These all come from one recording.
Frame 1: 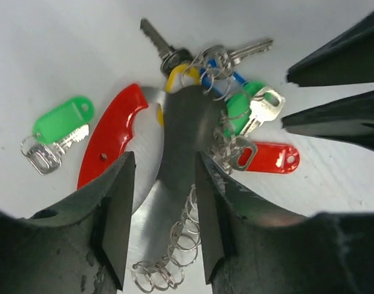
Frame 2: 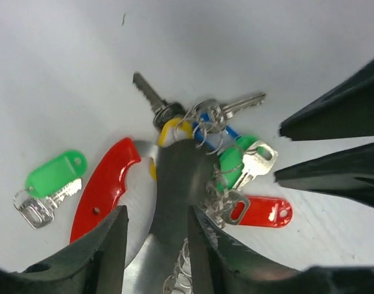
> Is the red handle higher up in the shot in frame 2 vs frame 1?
no
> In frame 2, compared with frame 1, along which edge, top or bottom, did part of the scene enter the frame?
top
